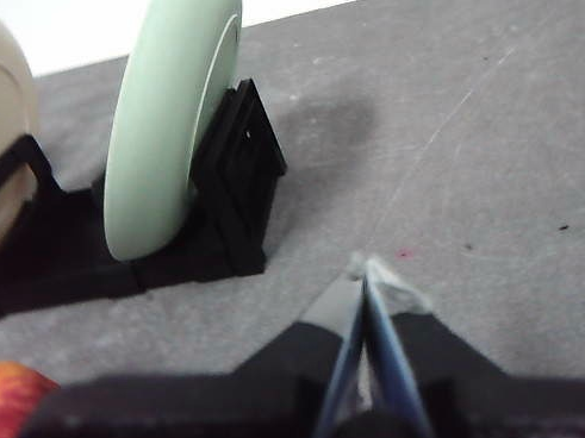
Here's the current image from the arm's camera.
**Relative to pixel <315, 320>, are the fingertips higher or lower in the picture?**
Higher.

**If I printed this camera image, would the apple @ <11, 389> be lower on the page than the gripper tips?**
Yes.

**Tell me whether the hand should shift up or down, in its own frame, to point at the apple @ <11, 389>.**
Down.

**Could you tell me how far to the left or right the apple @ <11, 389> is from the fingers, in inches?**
Left: 5.3 in.

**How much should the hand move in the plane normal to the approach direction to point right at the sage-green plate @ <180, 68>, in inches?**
Left: 3.4 in, up: 1.0 in.

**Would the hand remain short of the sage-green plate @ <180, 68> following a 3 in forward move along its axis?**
Yes.

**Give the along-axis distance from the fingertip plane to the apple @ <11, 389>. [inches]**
Approx. 1.8 in.

